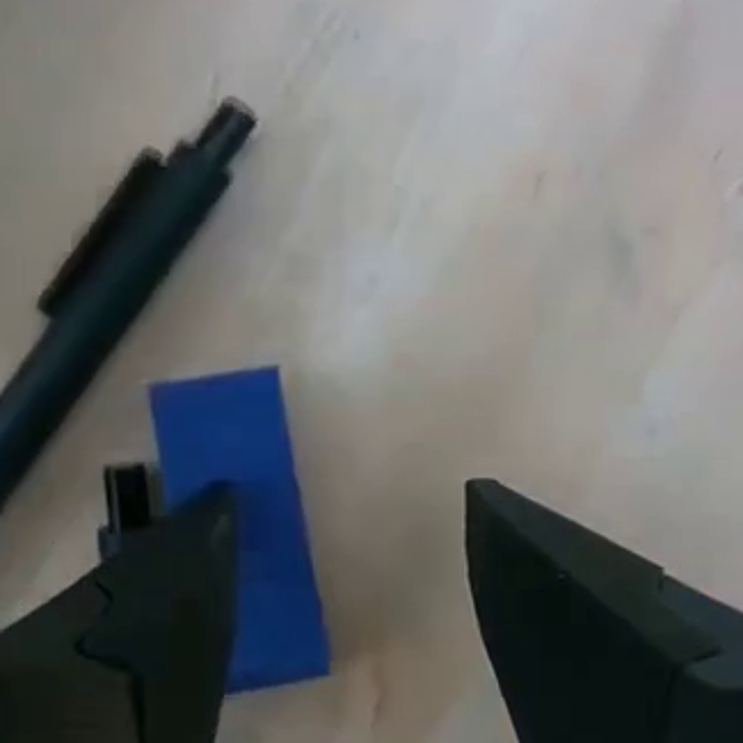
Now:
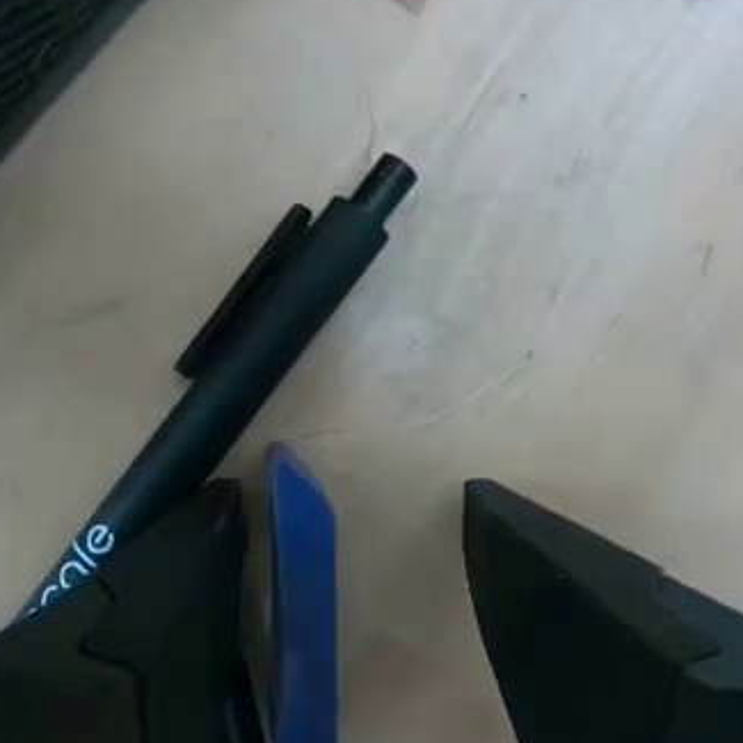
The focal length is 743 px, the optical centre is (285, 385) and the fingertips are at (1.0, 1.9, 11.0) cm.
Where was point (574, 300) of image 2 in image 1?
[416, 229]
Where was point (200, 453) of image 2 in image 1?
[61, 378]
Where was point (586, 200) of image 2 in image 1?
[422, 133]
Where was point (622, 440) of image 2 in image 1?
[468, 357]
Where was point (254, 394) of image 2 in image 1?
[114, 325]
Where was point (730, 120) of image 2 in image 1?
[550, 61]
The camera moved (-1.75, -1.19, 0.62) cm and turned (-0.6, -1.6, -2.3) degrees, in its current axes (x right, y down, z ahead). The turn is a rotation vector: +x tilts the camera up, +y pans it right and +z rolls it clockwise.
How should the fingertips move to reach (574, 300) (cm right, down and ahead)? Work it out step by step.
Same point in image 1: (416, 229)
Lens distortion: small
Without the rotation = (416, 229) rotated by (0.6, 1.6, 2.3) degrees = (444, 226)
Shift in x = 444 - 574 = -130 px
Pixels from centre = 444 - 285 = 159 px
Depth = (focal length * move right - pixels from centre * move ahead) / shift = (743 * (-1.75) - 159 * 0.62) / (-130) = (-1300.25 - 98.58) / (-130) = -1398.83 / (-130) = 10.8 cm
Right of the camera = (x - centre x) * depth / focal length = (574 - 285) * 10.8 / 743 = 4.2 cm
Down from the camera = (y - centre y) * depth / focal length = (300 - 385) * 10.8 / 743 = -1.2 cm
Offset = (right, down, depth) - fingertips = (4.2, -1.2, 10.8) - (1.0, 1.9, 11.0) = (3.2, -3.1, -0.2) cm
Would closing now pinch that exact spot? no
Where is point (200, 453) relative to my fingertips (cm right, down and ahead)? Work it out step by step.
Same point in image 1: (61, 378)
Lens distortion: small
Without the rotation = (61, 378) rotated by (0.6, 1.6, 2.3) degrees = (84, 362)
Shift in x = 84 - 200 = -116 px
Pixels from centre = 84 - 285 = -201 px
Depth = (focal length * move right - pixels from centre * move ahead) / shift = (743 * (-1.75) - (-201) * 0.62) / (-116) = (-1300.25 - (-124.62)) / (-116) = -1175.63 / (-116) = 10.1 cm
Right of the camera = (x - centre x) * depth / focal length = (200 - 285) * 10.1 / 743 = -1.2 cm
Down from the camera = (y - centre y) * depth / focal length = (453 - 385) * 10.1 / 743 = 0.9 cm
Offset = (right, down, depth) - fingertips = (-1.2, 0.9, 10.1) - (1.0, 1.9, 11.0) = (-2.2, -1.0, -0.9) cm
Would closing now pinch that exact spot? maybe
